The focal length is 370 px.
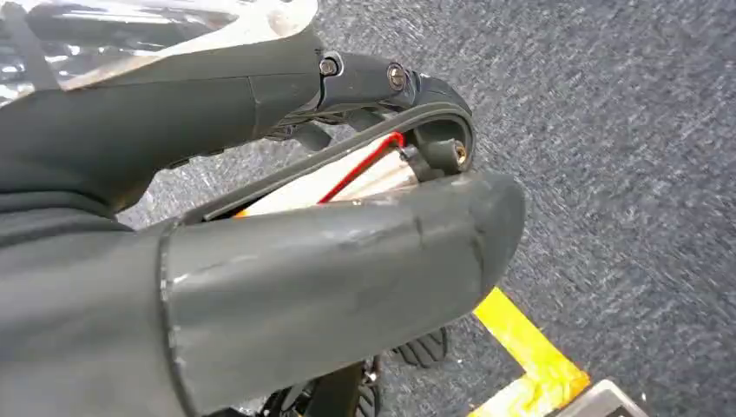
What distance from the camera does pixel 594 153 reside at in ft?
1.593

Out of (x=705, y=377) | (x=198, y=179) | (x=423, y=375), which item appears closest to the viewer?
(x=705, y=377)

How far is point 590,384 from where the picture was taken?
0.475 metres

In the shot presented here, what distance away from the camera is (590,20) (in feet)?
1.623

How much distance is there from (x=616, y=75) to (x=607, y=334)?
1.102ft

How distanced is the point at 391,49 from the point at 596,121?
1.100 ft

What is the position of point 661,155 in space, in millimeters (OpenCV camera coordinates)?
(355, -68, 455)

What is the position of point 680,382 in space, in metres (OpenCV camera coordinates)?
(0.363, 0.204, 0.437)

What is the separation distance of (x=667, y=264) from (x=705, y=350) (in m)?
0.103

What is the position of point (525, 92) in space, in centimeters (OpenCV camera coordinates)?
(21.4, -16.8, 52.6)

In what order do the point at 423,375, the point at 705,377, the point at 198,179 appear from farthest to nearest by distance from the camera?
the point at 198,179
the point at 423,375
the point at 705,377

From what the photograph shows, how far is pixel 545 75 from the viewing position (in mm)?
515

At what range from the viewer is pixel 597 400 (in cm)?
47.1

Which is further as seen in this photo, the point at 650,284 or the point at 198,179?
the point at 198,179

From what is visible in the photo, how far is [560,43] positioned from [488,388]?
49.5cm

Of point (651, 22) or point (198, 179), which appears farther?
point (198, 179)

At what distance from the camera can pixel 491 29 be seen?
0.550m

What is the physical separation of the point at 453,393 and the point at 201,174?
63.5 centimetres

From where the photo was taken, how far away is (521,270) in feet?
1.704

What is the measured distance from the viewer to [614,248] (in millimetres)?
472

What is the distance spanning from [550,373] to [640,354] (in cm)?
10.8

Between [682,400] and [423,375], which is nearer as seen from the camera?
[682,400]

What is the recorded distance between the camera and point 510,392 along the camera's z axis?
0.517 metres
